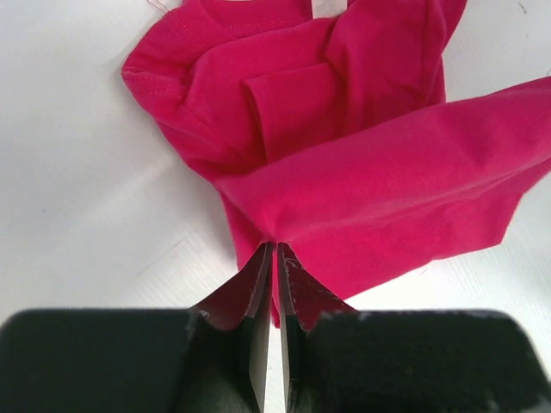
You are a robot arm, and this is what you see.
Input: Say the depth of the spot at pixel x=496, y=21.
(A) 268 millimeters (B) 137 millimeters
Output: A
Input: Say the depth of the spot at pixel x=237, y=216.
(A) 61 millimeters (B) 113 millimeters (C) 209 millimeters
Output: C
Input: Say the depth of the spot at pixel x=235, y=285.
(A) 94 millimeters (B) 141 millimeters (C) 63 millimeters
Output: A
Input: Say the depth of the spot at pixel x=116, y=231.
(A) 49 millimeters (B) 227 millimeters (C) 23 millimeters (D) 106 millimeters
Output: B
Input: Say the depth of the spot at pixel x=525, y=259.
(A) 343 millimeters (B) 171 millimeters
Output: A
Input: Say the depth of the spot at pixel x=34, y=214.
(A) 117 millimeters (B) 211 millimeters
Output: B
